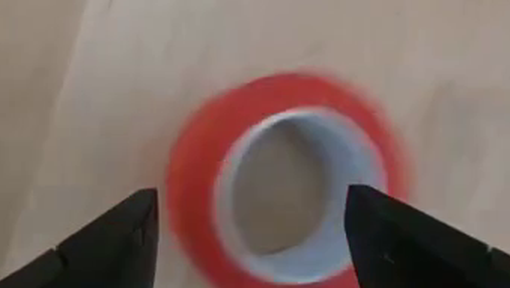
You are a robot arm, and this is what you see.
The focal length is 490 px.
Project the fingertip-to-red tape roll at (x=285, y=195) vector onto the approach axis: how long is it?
Around 3.4 centimeters forward.

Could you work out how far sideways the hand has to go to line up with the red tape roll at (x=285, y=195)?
About 1.4 centimeters to the right, I think.

